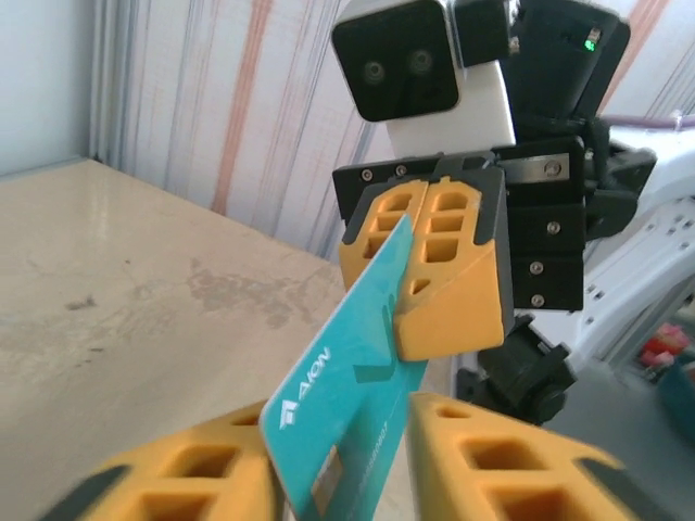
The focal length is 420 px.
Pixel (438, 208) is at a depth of 0.149 meters.
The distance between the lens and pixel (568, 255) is 0.167 meters.
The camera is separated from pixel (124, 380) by 0.406 meters.
